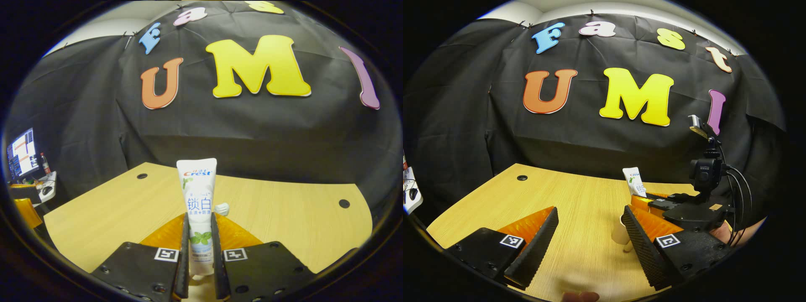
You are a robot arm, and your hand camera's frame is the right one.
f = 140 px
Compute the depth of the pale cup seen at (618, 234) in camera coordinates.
Roughly 26.3 centimetres

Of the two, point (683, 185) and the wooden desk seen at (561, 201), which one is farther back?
Point (683, 185)

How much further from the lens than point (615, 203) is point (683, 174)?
Roughly 21.0 centimetres

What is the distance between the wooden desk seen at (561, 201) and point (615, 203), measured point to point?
Roughly 19.3 centimetres

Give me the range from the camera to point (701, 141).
Roughly 60.1 centimetres

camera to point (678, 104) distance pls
Roughly 55.3 centimetres

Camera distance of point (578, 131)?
Roughly 60.6 centimetres

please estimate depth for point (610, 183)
Roughly 60.2 centimetres

